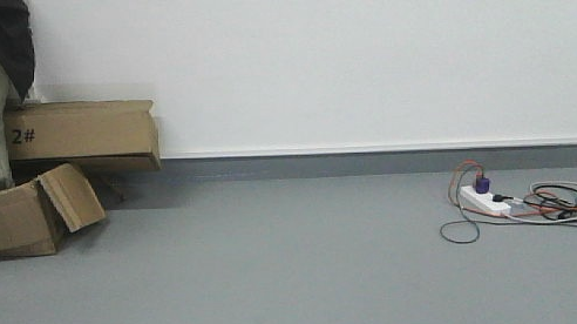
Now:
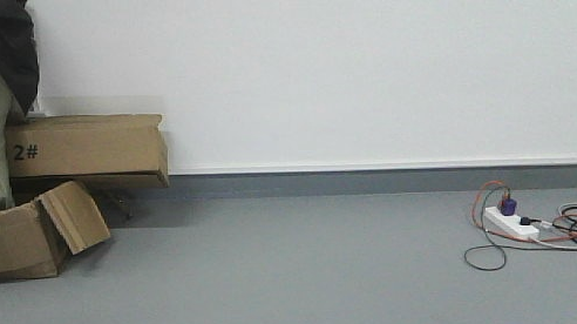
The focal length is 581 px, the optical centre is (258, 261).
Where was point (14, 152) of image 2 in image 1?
[13, 136]
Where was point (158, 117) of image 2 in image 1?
[150, 103]
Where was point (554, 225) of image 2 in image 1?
[525, 202]
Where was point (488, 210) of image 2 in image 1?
[463, 189]
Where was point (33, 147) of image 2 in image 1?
[30, 131]
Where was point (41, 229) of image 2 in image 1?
[40, 208]
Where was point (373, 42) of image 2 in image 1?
[353, 30]
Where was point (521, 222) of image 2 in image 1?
[494, 199]
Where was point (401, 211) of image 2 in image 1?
[382, 191]
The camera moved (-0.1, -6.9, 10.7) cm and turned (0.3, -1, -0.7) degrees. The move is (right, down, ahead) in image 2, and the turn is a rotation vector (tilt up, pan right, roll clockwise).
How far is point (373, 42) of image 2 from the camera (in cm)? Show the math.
Match in image 1: (353, 30)
Lens distortion: small
With the camera's turn undone = (353, 30) rotated by (-0.3, 1, 0.7) degrees = (366, 34)
Parallax in y = 34 − 42 = -8 px, too small to triangulate
Depth by eye ≈ 204.5 cm
